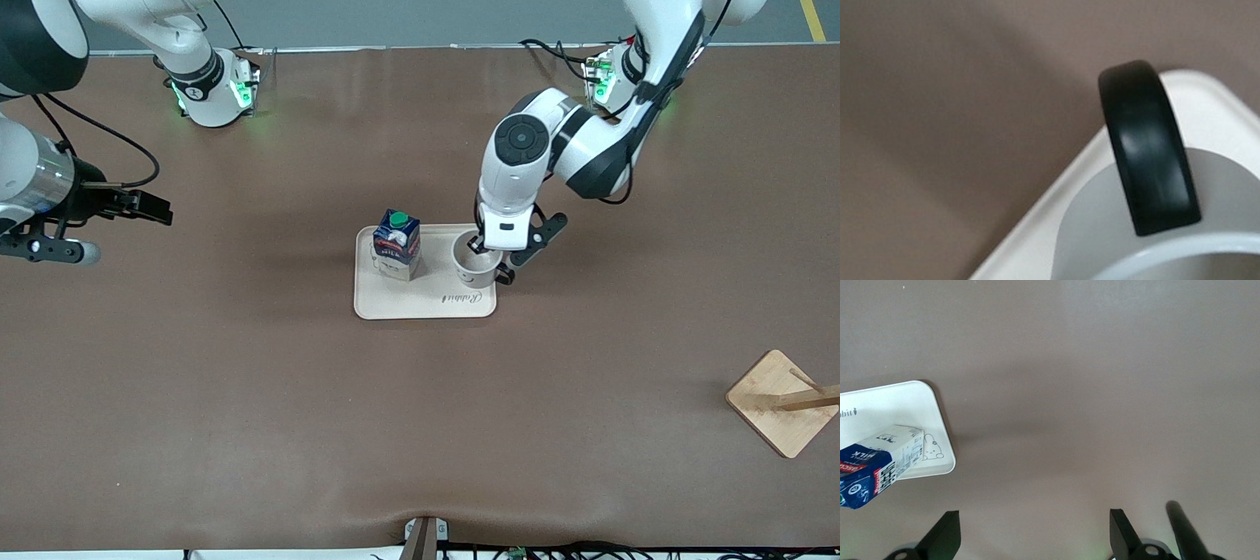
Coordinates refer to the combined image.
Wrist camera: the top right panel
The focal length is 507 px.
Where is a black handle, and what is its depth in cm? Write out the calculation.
Pixel: (1148, 146)
Opposite edges: (1126, 64), (1170, 229)
Apparent size = √((1170 − 1126)² + (229 − 64)²) = 171 px
Actual size ≈ 4.1 cm
Depth = focal length × actual size ÷ apparent size = 507 × 4.1 ÷ 171 = 12.2 cm
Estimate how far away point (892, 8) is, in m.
0.289
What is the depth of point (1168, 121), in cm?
11.3
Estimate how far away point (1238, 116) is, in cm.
28.7
